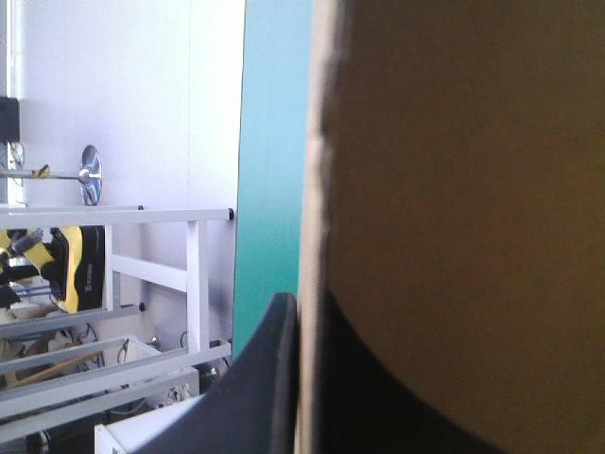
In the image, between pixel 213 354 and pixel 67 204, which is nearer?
pixel 213 354

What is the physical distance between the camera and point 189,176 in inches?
90.78

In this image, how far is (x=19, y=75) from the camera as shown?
464.2cm

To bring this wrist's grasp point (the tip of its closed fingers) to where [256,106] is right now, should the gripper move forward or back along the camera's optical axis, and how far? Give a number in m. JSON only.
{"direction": "forward", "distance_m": 0.374}

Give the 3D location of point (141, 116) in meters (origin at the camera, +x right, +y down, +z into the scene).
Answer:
(-0.900, -0.497, 2.685)

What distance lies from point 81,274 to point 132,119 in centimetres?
109.2

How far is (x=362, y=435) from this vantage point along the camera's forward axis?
6.1 centimetres

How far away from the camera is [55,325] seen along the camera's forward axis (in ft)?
7.95

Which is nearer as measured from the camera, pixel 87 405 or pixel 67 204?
pixel 87 405

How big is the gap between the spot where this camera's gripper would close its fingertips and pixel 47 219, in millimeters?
1598

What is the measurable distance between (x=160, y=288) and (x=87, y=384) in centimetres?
90.7

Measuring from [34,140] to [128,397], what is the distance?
3.33m

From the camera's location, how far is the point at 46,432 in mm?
1861

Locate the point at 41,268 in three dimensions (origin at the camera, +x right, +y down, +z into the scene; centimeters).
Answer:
(-168.4, 42.2, 308.7)

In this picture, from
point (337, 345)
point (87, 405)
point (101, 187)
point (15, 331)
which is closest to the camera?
point (337, 345)

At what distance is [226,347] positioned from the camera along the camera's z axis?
6.570 ft

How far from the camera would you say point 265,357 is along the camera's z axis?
0.09 metres

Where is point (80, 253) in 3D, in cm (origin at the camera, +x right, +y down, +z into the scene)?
(-140.1, 32.4, 302.8)

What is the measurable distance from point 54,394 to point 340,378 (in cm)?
181.0

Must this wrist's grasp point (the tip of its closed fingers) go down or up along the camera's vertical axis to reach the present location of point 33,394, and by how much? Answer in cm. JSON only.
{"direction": "down", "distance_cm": 59.0}

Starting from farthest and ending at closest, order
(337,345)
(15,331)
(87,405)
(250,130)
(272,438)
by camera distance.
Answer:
(15,331)
(87,405)
(250,130)
(337,345)
(272,438)

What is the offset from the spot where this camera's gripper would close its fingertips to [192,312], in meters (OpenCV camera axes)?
(-0.454, 0.432, 1.871)

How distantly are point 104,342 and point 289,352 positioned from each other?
290.3 centimetres

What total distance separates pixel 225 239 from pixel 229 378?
2.03 m

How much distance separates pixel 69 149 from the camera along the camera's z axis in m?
3.61

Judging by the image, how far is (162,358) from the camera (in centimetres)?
183.6

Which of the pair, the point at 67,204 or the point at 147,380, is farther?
the point at 67,204
